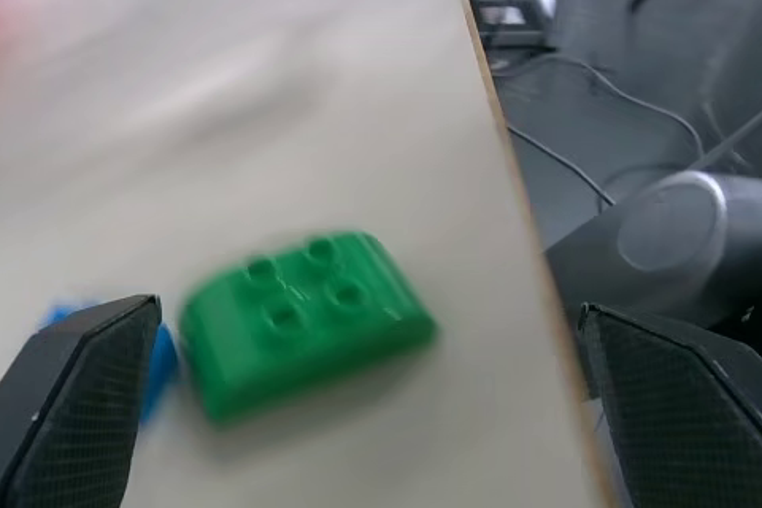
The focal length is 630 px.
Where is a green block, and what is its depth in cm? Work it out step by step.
Position in the image: (315, 311)
Edges: (190, 360), (401, 276)
Size in the image = sqrt((401 - 190)^2 + (360 - 276)^2) = 227 px
Real size: about 5.7 cm
Distance from the camera = focal length * real size / size in the image = 630 * 5.7 / 227 = 15.8 cm
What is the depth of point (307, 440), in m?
0.141
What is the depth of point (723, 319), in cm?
36.9
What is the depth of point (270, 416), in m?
0.146
